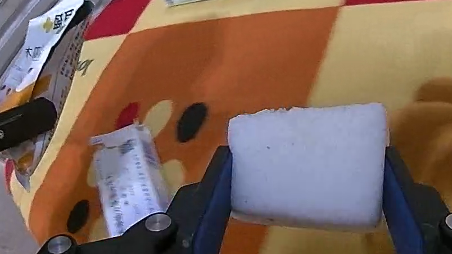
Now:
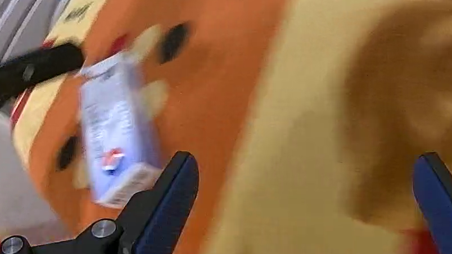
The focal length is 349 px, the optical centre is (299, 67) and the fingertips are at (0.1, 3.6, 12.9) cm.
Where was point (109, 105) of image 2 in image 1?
[129, 182]
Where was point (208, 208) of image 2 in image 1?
out of view
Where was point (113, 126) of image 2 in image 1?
[135, 205]
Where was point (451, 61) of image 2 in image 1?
out of view
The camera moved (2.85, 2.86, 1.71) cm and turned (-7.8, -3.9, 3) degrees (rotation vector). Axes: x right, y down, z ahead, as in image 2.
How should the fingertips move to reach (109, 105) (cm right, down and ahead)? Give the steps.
Same point in image 1: (129, 182)
Lens distortion: noticeable, but triangulation still works here
Without the rotation = (129, 182) rotated by (7.8, 3.9, -3) degrees = (167, 136)
Shift in x = 167 - 109 = 58 px
Pixels from centre = 167 - 299 = -132 px
Depth = (focal length * move right - pixels from centre * move ahead) / shift = (349 * 2.85 - (-132) * 1.71) / 58 = (994.65 - (-225.72)) / 58 = 1220.37 / 58 = 21.0 cm
Right of the camera ≈ -12.8 cm
Down from the camera ≈ 2.6 cm
From the fingertips = (right, down, depth) - fingertips = (-12.8, 2.6, 21.0) - (0.1, 3.6, 12.9) = (-12.9, -1.0, 8.1) cm
Between the fingers? no
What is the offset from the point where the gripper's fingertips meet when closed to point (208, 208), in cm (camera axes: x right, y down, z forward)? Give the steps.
Same point in image 1: out of view, so can't triangulate
Depth ≈ 16.0 cm
Right of the camera ≈ -4.5 cm
Down from the camera ≈ 7.1 cm
From the fingertips = (right, down, depth) - fingertips = (-4.5, 7.1, 16.0) - (0.1, 3.6, 12.9) = (-4.6, 3.5, 3.1) cm
Between the fingers? no
